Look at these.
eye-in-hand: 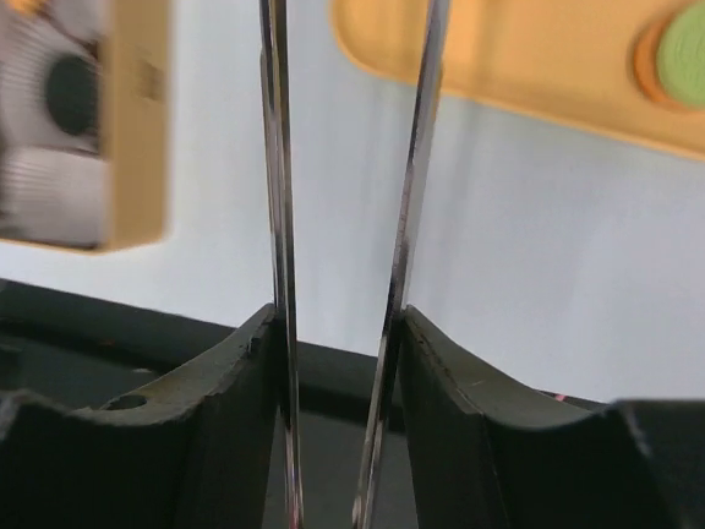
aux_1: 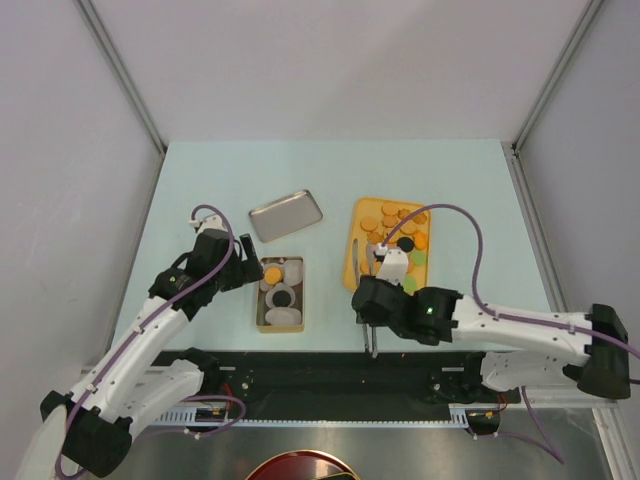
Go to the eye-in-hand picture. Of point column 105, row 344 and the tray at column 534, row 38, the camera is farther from point column 105, row 344.
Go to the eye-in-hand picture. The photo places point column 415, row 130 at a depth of 24.5 centimetres.
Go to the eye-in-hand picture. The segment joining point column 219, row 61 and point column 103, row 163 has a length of 9.1 centimetres.
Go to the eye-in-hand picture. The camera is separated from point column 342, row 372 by 28.0 centimetres.
